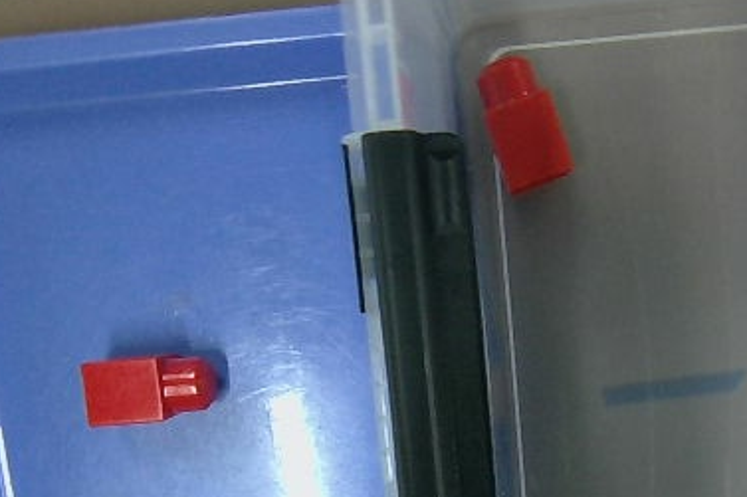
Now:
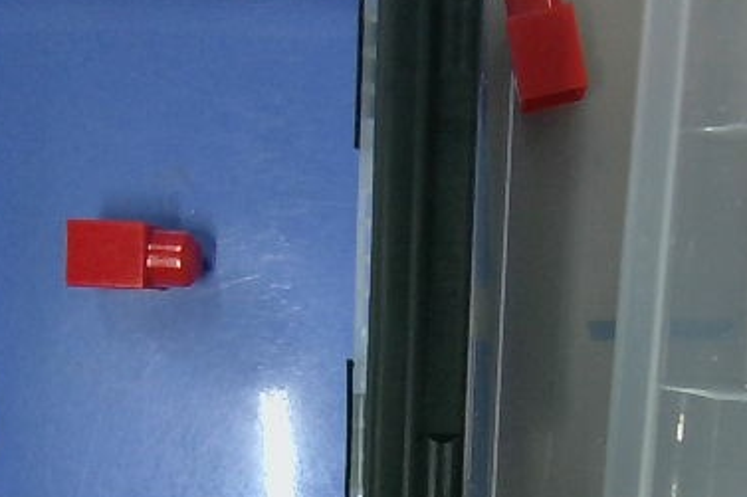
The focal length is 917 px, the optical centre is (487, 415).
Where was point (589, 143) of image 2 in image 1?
[581, 216]
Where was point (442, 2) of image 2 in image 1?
[428, 165]
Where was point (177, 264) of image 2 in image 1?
[193, 390]
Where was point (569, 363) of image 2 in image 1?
[587, 432]
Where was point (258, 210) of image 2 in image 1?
[263, 323]
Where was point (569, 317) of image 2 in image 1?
[582, 388]
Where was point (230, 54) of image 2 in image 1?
[215, 173]
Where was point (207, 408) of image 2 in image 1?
out of view
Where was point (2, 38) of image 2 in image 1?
out of view
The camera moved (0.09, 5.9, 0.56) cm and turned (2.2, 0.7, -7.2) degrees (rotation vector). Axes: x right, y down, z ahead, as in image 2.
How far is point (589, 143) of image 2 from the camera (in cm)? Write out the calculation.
In image 1: (581, 216)
Lens distortion: small
Without the rotation = (581, 216) rotated by (-2.2, -0.7, 7.2) degrees = (591, 265)
Shift in y = 265 - 143 = 122 px
Pixels from centre = 265 - 415 = -150 px
Depth = (focal length * move down - pixels from centre * move ahead) / shift = (917 * 5.9 - (-150) * 0.56) / 122 = (5410.3 - (-84)) / 122 = 5494.3 / 122 = 45.0 cm
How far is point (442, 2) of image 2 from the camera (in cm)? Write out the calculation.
In image 1: (428, 165)
Lens distortion: small
Without the rotation = (428, 165) rotated by (-2.2, -0.7, 7.2) degrees = (447, 196)
Shift in y = 196 - 2 = 194 px
Pixels from centre = 196 - 415 = -219 px
Depth = (focal length * move down - pixels from centre * move ahead) / shift = (917 * 5.9 - (-219) * 0.56) / 194 = (5410.3 - (-122.64)) / 194 = 5532.94 / 194 = 28.5 cm
